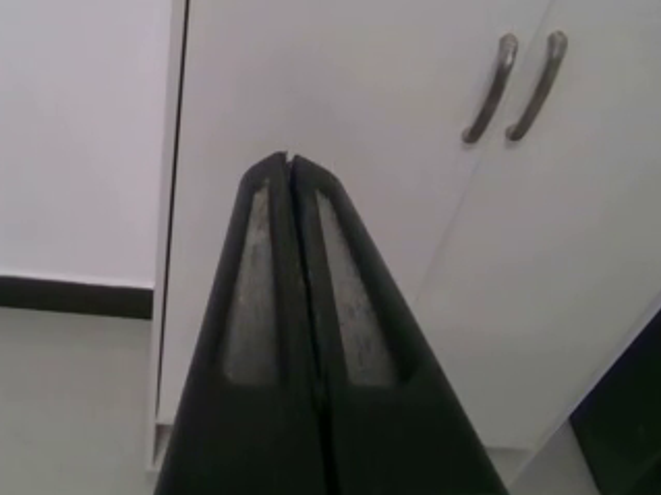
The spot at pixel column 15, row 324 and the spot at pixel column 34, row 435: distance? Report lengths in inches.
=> Roughly 7.3 in
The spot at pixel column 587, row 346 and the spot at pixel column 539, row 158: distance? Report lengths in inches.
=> Roughly 11.0 in
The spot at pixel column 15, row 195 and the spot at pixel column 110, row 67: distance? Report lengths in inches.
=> Roughly 9.8 in
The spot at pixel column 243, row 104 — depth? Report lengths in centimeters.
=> Roughly 48.1 cm
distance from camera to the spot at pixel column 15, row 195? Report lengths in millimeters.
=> Roughly 860 mm
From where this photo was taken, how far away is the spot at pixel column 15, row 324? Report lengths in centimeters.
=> Roughly 98.0 cm
